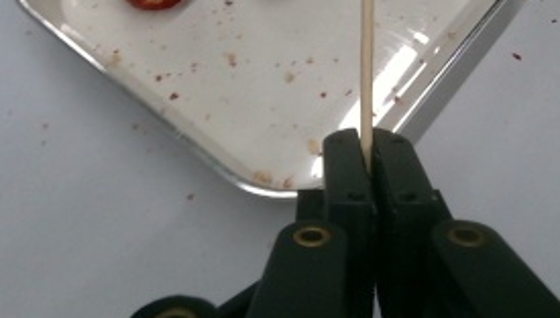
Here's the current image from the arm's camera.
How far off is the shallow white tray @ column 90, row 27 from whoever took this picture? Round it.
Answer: 7 in
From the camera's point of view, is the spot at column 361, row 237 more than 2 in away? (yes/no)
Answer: yes
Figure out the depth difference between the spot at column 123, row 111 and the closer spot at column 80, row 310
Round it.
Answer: 1 in
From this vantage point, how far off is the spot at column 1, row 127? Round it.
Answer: 6 in
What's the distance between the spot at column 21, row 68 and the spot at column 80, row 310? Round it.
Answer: 4 in
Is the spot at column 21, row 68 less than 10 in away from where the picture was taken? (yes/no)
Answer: yes
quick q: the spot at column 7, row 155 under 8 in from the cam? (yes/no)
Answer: yes
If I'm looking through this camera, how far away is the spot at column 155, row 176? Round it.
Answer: 6 in
